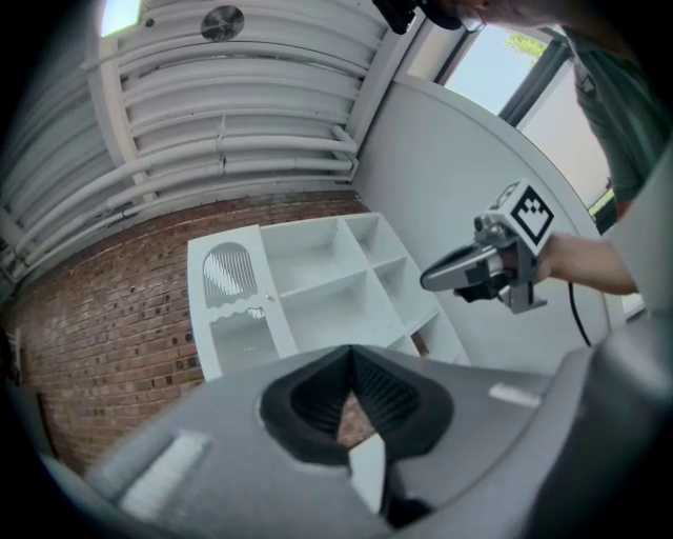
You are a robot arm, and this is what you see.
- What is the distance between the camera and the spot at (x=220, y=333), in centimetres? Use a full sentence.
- The estimated depth of the spot at (x=220, y=333) from the camera is 41.4 centimeters.
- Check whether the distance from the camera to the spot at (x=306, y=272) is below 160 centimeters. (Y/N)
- Y.
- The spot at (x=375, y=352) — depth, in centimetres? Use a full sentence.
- The spot at (x=375, y=352) is at a depth of 9.7 centimeters.
